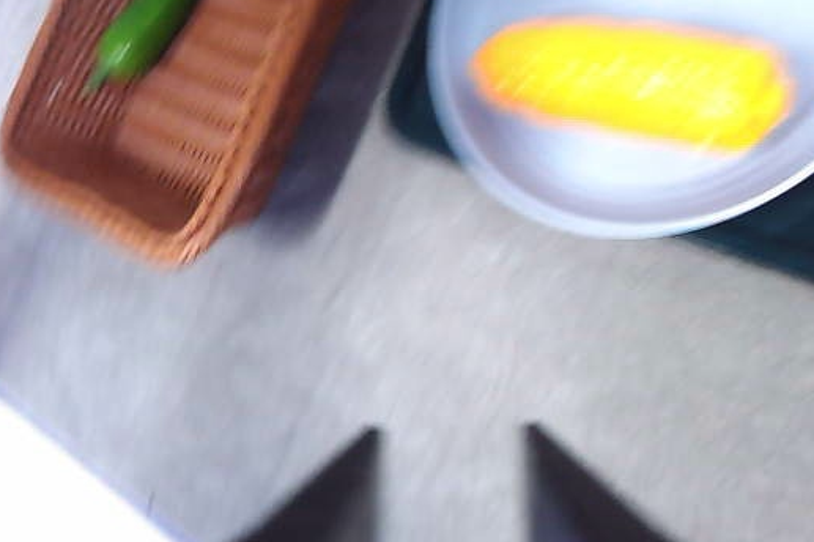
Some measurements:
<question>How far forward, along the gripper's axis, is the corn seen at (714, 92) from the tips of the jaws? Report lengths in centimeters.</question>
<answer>around 16.4 centimeters</answer>
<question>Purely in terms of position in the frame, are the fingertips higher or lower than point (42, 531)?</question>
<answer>higher</answer>
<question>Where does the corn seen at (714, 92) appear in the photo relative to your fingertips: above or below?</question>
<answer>above</answer>
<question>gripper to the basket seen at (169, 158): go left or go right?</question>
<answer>left</answer>
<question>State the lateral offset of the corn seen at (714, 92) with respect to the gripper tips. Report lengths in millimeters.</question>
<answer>97 millimeters to the right</answer>
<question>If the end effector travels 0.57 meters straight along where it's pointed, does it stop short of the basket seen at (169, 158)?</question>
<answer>no</answer>
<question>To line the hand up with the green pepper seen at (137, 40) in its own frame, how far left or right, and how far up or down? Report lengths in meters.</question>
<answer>0.187 meters to the left, then 0.049 meters up</answer>
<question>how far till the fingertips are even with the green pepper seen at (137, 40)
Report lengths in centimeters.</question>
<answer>around 34.7 centimeters</answer>
